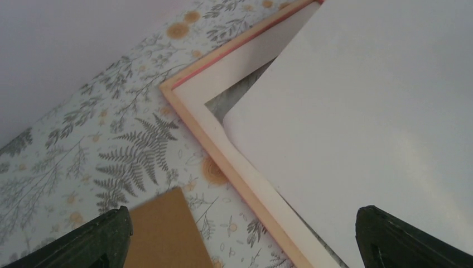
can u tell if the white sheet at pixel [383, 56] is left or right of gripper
Right

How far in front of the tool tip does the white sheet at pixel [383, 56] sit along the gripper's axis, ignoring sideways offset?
18.2 centimeters

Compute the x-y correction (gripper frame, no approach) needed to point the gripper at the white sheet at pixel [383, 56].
14.3 centimeters right, 4.0 centimeters up

